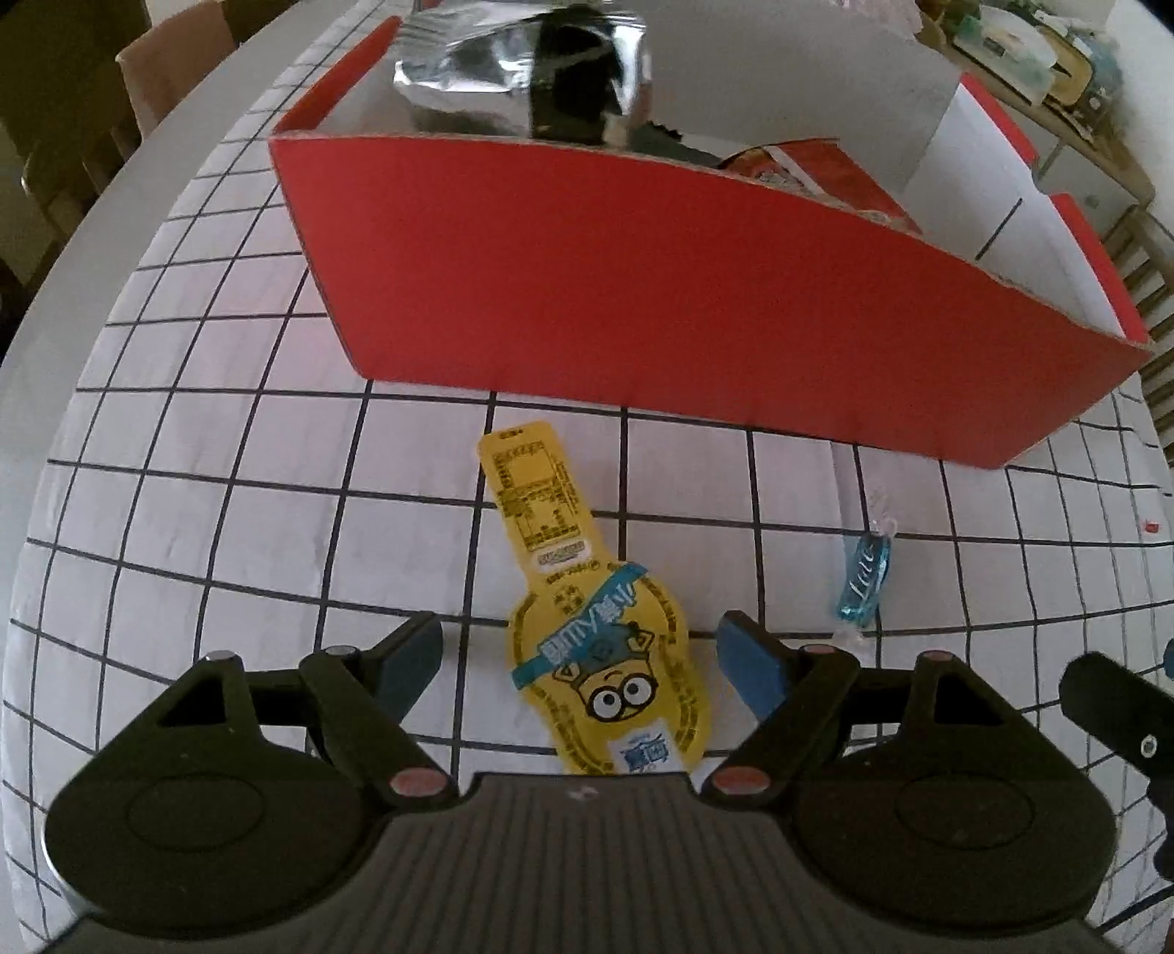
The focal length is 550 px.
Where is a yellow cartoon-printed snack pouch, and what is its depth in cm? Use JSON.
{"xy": [596, 634], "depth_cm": 15.3}
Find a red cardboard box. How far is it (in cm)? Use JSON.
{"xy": [577, 273], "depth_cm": 12.7}
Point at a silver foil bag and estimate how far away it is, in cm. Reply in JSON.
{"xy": [532, 71], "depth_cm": 7.7}
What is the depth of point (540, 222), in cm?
11.1
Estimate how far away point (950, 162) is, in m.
0.216
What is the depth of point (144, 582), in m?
0.153
